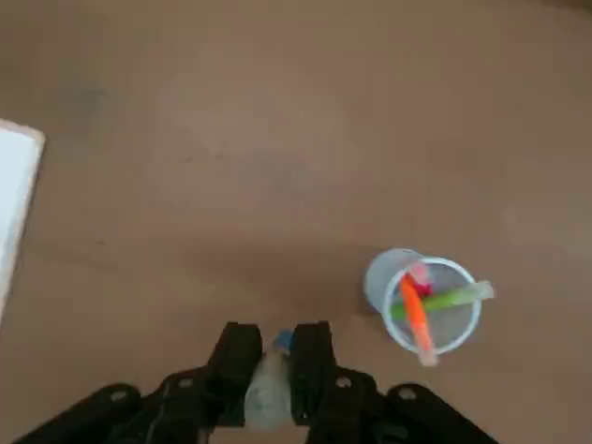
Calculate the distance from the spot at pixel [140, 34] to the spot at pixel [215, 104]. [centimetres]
About 10.7 centimetres, straight-line.
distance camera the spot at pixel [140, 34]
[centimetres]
38.9 centimetres or so.
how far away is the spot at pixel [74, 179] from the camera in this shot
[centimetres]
The camera is 39.5 centimetres from the spot at pixel [74, 179].
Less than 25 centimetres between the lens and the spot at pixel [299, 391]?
Yes.
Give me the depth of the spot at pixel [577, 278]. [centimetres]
Around 42.5 centimetres.
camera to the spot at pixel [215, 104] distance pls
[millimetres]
The camera is 397 millimetres from the spot at pixel [215, 104].
